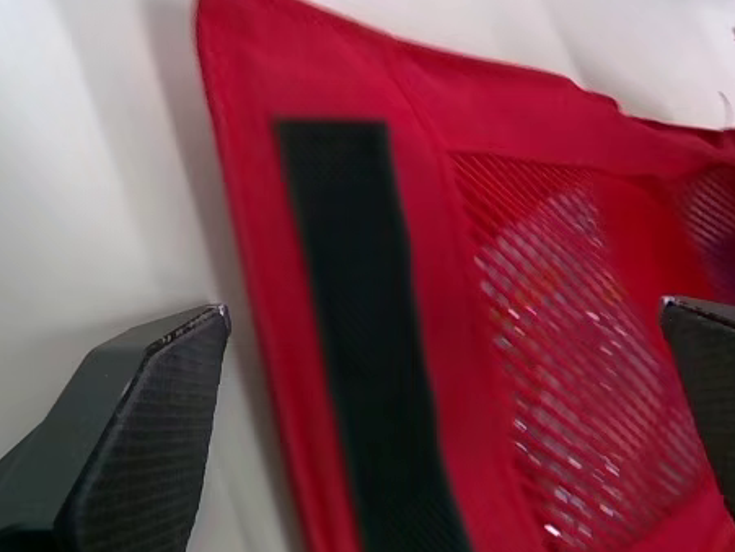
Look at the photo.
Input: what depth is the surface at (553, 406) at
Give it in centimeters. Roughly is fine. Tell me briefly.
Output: The surface at (553, 406) lies at roughly 13cm from the camera.
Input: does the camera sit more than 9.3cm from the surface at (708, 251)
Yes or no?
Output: Yes.
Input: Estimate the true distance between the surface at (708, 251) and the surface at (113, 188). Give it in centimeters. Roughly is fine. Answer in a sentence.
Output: The distance separating the surface at (708, 251) and the surface at (113, 188) is roughly 19cm.
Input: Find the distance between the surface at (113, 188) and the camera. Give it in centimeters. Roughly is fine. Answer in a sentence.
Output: From where the picture was taken, the surface at (113, 188) is about 10cm away.
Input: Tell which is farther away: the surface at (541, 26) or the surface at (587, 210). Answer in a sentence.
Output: Checking the surface at (541, 26) against the surface at (587, 210), the farther from the camera turns out to be the surface at (541, 26).
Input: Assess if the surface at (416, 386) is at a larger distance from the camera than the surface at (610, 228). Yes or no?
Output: No.
